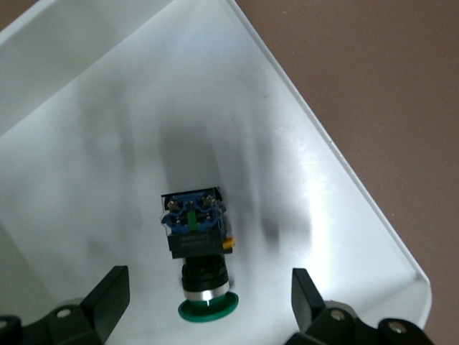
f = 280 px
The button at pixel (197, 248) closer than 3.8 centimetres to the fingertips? Yes.
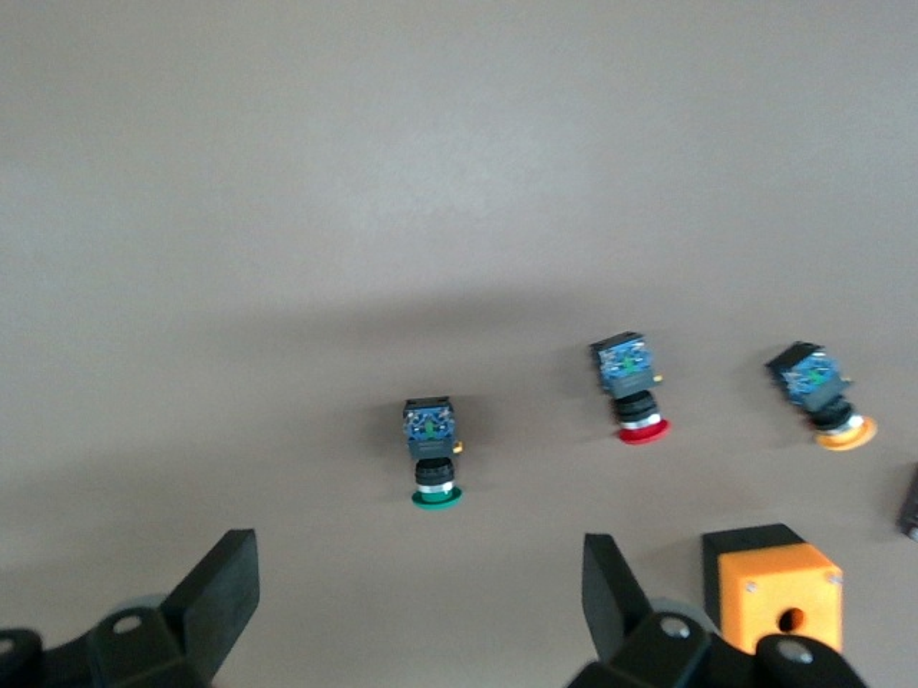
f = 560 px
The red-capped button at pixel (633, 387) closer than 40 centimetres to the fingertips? Yes.
